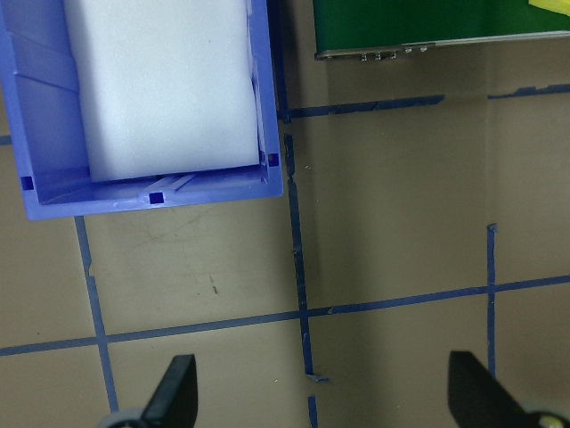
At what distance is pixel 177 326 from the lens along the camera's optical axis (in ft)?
1.590

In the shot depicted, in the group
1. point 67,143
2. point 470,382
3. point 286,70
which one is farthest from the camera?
point 286,70

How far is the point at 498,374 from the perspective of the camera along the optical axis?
20.89 inches

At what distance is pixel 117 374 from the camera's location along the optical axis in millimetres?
489

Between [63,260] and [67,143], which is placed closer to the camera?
[67,143]

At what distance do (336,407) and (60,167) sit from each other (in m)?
0.418

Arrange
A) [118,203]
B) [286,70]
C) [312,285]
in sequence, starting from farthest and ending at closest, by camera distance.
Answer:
[312,285]
[286,70]
[118,203]

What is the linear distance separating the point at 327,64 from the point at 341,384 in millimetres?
382

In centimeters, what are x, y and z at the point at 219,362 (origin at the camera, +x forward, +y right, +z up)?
(49.7, -8.3, -17.8)

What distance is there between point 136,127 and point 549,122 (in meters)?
0.458

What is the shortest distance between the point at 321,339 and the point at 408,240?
159 mm

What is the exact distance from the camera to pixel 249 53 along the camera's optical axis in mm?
404

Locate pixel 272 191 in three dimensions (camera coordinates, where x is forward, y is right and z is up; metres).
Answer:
(0.328, -0.012, 0.019)

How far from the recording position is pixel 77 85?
39.2cm

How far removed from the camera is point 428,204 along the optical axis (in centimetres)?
48.2

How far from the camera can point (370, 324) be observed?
504 millimetres

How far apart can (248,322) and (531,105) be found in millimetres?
413

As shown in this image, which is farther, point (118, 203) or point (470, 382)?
point (118, 203)

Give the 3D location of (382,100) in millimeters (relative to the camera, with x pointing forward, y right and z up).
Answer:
(456, 104, 126)

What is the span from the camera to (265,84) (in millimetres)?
314

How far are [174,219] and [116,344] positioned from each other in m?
0.165

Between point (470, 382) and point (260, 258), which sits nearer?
point (470, 382)

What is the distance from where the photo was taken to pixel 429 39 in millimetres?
380
